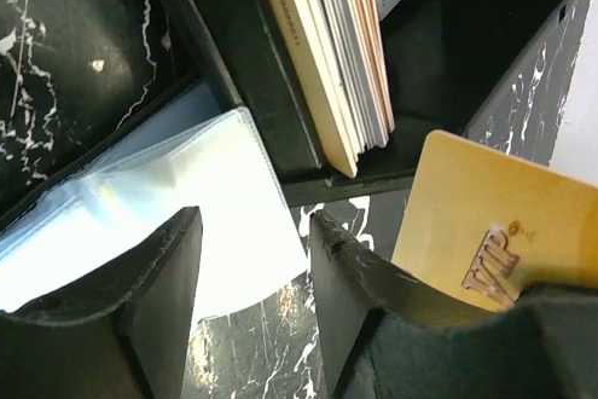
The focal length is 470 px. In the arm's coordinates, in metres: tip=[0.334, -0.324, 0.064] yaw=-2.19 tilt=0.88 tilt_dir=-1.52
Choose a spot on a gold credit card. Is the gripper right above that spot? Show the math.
Gold credit card: at (494, 225)
Spot straight below the gripper: (214, 197)
Gap right in the image ≈ 0.027 m
Gap up in the image ≈ 0.013 m, after correcting for the viewing angle (in raw pixels, the point is below the landing spot)
Image right, in the arm's axes = (cos(yaw), sin(yaw)) = (cos(-2.19), sin(-2.19)) = (-0.580, -0.814)
Image up, in the arm's axes = (-sin(yaw), cos(yaw)) = (0.814, -0.580)
Move = gap right × image right + gap up × image up = 0.027 × (-0.580, -0.814) + 0.013 × (0.814, -0.580) = (-0.005, -0.030) m
Target = tip + move = (0.334, -0.324) + (-0.005, -0.030) = (0.329, -0.354) m
Length of the move = √((-0.005)² + (-0.030)²) = 0.030 m
Lined up (within 0.02 m)? 0.030 ≥ 0.02, so no
